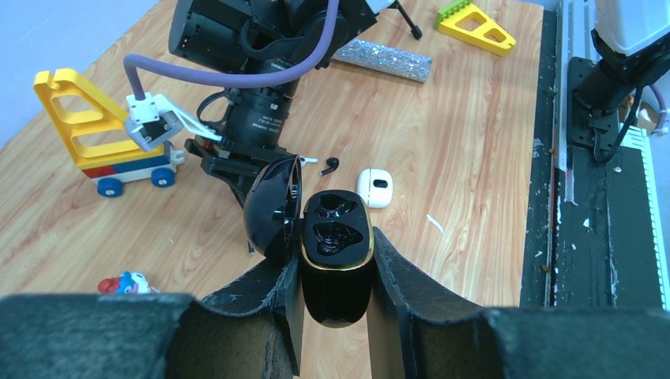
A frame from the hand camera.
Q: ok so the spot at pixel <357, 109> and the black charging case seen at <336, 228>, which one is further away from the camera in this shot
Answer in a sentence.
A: My answer is the spot at pixel <357, 109>.
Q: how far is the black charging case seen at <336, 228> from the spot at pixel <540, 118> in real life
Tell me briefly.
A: Around 545 millimeters.
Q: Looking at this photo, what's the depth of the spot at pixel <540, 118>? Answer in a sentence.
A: The camera is 537 millimeters from the spot at pixel <540, 118>.
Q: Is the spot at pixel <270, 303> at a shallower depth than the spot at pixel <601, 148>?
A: yes
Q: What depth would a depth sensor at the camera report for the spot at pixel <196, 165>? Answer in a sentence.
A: The camera is 465 millimeters from the spot at pixel <196, 165>.
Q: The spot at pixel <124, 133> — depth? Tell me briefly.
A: Roughly 487 millimeters.
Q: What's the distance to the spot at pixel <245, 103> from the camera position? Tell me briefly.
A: Roughly 322 millimeters.
